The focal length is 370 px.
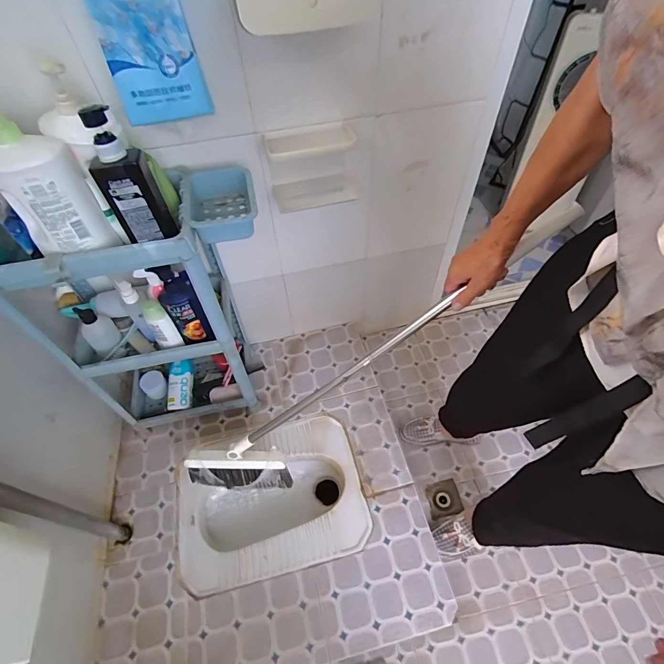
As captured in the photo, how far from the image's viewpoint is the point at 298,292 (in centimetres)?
115.1

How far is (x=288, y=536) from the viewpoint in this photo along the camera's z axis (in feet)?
3.114

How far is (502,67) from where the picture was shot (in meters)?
0.776

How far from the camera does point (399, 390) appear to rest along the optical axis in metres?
1.277

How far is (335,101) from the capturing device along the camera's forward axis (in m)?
0.735

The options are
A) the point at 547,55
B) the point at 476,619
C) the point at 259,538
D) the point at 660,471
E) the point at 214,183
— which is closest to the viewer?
the point at 660,471

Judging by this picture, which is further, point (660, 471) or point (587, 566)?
point (587, 566)

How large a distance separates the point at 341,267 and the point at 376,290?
0.175 meters

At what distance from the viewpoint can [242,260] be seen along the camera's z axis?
1017 millimetres

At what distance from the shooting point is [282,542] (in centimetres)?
94.4

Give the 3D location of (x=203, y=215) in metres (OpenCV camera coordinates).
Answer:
(-0.255, -0.230, 0.740)

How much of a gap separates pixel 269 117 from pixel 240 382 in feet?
2.097

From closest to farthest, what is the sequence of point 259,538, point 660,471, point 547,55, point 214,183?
point 660,471, point 214,183, point 259,538, point 547,55

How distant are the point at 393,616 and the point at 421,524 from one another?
203mm

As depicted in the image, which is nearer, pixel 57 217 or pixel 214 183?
pixel 57 217

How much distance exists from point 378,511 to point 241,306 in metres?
0.683

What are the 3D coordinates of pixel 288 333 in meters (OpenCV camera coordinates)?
(-0.149, 0.006, 1.289)

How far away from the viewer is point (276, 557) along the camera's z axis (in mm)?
926

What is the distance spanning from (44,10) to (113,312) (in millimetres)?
579

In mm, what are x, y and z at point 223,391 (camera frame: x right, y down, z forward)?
(-328, 181, 1129)

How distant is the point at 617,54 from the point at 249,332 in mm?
1096

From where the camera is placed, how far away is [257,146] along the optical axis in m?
0.774
